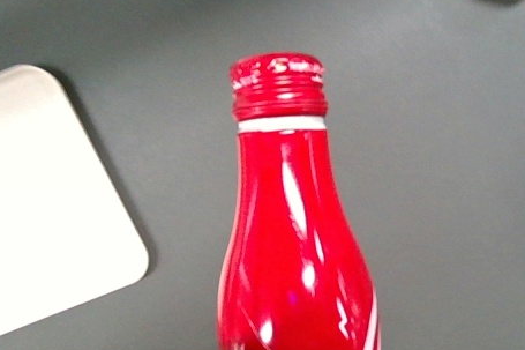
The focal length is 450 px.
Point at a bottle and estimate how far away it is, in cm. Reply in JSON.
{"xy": [298, 322], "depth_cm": 11.8}
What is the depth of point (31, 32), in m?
0.473
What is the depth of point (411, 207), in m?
0.536
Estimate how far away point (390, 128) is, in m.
0.513
